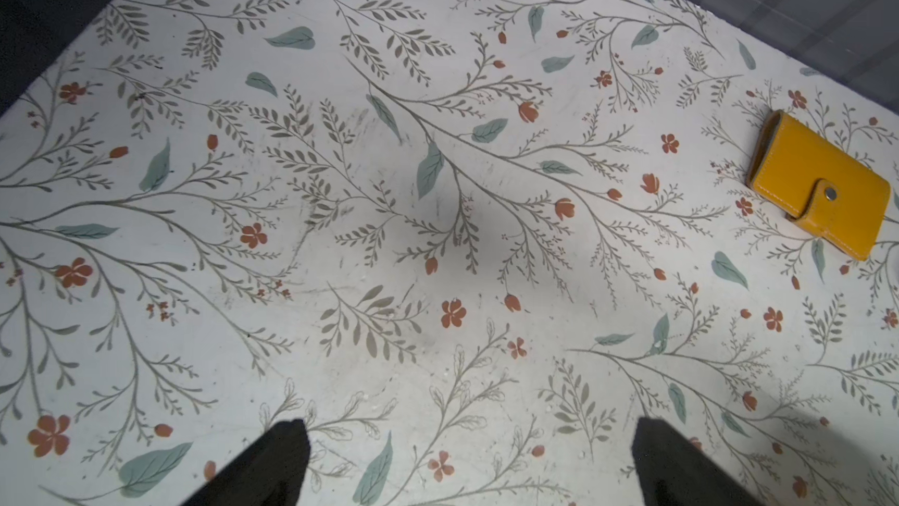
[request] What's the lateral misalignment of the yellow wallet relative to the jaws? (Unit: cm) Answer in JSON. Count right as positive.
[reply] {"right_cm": 28.0}
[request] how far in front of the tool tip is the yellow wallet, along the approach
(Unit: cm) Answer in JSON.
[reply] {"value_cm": 19.0}
